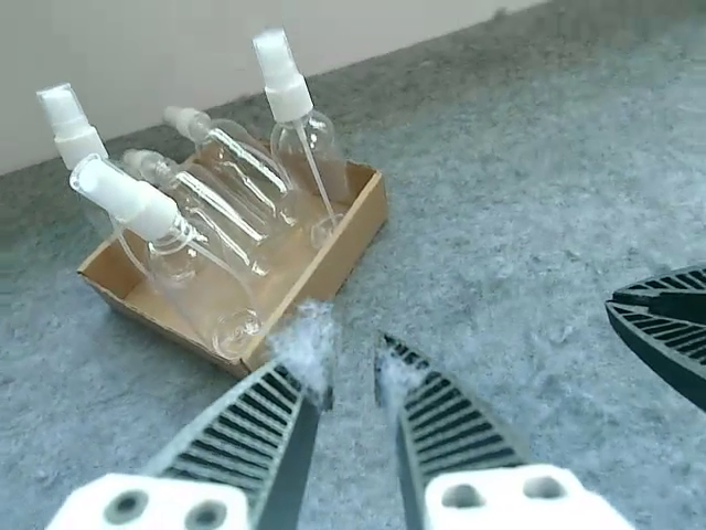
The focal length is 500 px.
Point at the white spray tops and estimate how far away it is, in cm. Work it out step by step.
Pixel: (282, 72)
Opposite edges: (263, 81), (297, 70)
Size in pixels = sqrt((297 - 263)**2 + (81 - 70)**2) = 36 px
Actual size ~ 1.9 cm
Distance = focal length * actual size / size in pixels = 500 * 1.9 / 36 = 26.4 cm
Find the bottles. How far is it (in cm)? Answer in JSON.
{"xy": [237, 182], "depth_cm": 35.5}
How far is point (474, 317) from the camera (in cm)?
29.7
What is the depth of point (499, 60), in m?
0.45
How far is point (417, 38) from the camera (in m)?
0.49
